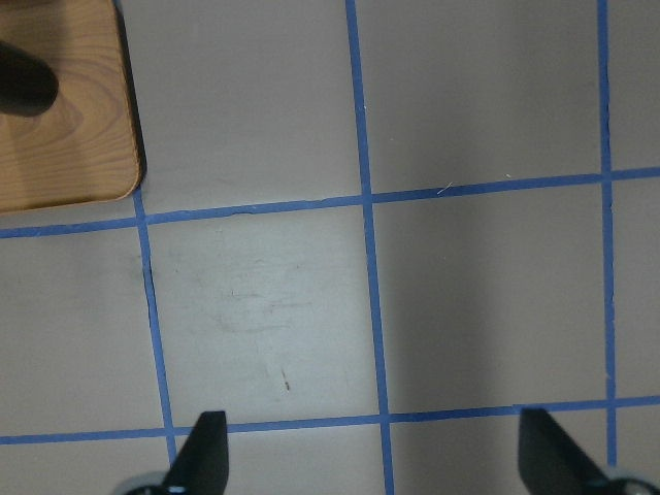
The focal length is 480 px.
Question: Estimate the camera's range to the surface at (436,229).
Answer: 492 mm.

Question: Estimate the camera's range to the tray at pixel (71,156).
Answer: 500 mm.

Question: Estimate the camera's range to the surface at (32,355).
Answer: 532 mm.

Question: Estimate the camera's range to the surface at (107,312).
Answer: 521 mm.

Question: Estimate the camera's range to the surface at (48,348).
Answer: 529 mm.

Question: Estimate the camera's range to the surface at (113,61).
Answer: 486 mm.

